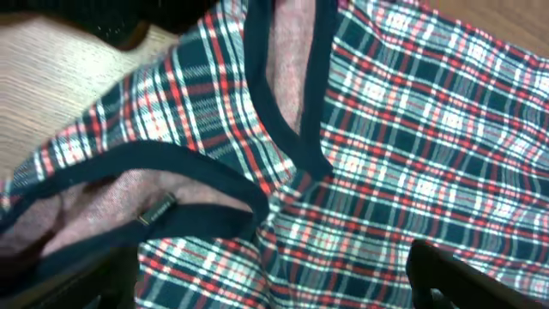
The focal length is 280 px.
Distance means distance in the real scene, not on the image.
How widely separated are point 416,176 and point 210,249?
0.21 meters

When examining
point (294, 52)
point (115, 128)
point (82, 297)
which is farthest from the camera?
point (294, 52)

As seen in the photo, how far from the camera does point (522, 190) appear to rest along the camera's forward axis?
0.30 m

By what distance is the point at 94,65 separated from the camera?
0.726 ft

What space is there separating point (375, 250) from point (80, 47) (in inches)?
12.19

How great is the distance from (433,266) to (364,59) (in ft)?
0.72

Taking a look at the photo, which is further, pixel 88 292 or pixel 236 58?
pixel 236 58

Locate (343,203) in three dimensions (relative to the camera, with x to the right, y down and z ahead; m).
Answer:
(0.063, 0.044, 0.256)

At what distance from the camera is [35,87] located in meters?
0.21

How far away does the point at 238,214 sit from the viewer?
0.24 metres

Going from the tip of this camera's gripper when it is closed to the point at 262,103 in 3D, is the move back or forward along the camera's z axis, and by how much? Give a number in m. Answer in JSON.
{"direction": "forward", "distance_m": 0.129}

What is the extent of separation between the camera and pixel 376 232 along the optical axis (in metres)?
0.26

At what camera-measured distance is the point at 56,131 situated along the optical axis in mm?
216

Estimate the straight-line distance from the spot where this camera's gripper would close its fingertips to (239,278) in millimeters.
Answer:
163

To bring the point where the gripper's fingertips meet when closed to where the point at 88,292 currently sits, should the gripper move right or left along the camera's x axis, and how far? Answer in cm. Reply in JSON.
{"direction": "left", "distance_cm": 4.7}

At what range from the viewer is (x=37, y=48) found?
213 mm

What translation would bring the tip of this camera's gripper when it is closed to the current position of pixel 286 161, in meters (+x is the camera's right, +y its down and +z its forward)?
(0.010, -0.029, 0.135)

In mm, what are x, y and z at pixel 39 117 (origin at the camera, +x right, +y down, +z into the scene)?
(-184, -30, 214)

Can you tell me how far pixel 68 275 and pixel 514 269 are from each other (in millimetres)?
397

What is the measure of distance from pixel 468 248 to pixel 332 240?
0.15 m

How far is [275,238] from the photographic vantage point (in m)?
0.24

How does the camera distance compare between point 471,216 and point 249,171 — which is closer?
point 249,171

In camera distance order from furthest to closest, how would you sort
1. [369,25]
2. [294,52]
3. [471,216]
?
[471,216], [369,25], [294,52]

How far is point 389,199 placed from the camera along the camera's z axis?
0.27 m

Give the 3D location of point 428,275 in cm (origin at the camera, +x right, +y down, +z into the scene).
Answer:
(4.6, 3.6, 8.4)

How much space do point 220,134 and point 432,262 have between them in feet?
0.55

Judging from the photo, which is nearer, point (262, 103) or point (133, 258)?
point (133, 258)
